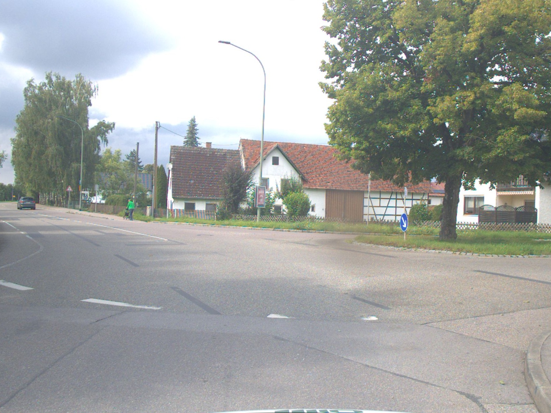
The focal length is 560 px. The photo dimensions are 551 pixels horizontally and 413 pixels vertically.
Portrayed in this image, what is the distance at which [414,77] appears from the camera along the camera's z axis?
18904 millimetres

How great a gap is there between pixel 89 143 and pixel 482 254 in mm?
72678

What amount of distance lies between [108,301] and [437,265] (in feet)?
26.9

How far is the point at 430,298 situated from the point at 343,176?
5138 centimetres

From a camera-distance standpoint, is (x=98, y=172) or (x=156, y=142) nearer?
(x=156, y=142)

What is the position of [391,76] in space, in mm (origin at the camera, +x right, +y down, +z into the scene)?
(3961, -4213, 18828)

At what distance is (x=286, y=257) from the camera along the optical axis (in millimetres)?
14744

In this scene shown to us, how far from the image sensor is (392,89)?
60.5ft

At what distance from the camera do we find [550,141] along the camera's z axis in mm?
20580

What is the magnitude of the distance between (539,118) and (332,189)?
3967 cm

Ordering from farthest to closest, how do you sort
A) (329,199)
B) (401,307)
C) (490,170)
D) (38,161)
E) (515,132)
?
1. (38,161)
2. (329,199)
3. (490,170)
4. (515,132)
5. (401,307)

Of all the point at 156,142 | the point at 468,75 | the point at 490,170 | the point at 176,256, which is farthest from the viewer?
the point at 156,142

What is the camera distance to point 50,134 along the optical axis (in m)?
76.3

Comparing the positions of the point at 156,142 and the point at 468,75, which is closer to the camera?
the point at 468,75

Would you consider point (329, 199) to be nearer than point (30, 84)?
Yes

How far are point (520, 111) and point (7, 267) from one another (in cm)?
1416

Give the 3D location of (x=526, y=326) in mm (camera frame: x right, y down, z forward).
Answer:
(3124, 1421, 6858)

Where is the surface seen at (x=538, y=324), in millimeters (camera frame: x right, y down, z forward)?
(3307, 1417, 6921)

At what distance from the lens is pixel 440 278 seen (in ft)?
36.4

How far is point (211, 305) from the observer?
8206 millimetres

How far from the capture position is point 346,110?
61.1 ft

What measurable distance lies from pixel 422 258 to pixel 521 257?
10.6ft

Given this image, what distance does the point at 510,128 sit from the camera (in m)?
17.3
